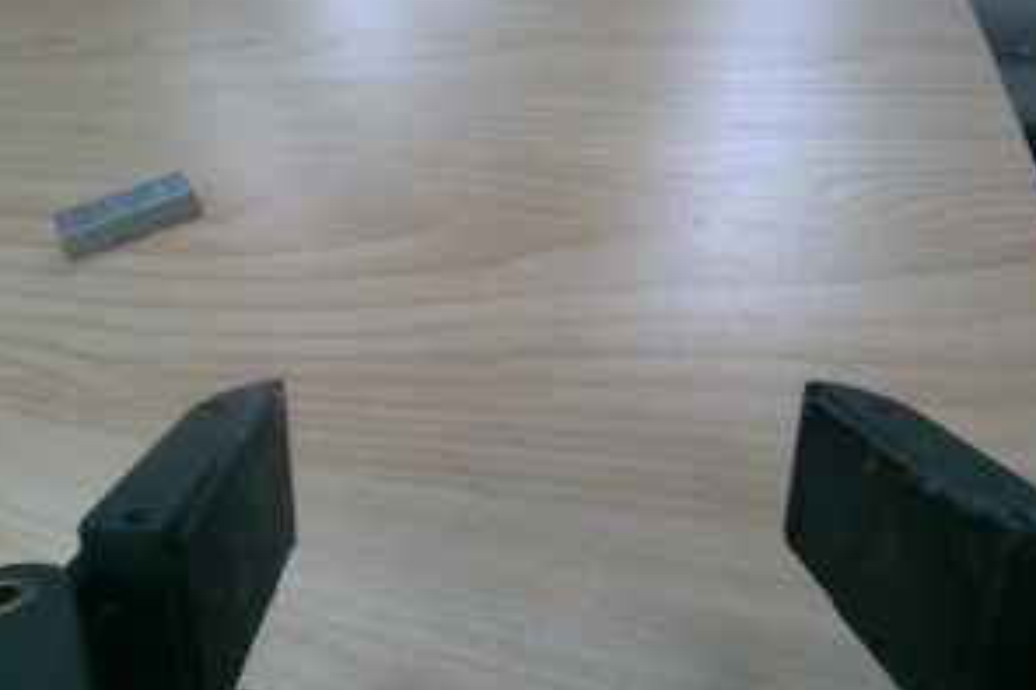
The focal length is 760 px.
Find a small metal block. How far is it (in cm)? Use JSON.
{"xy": [134, 211], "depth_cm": 20.2}
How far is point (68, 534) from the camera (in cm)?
14.1
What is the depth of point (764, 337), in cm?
15.6
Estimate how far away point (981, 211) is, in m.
0.173
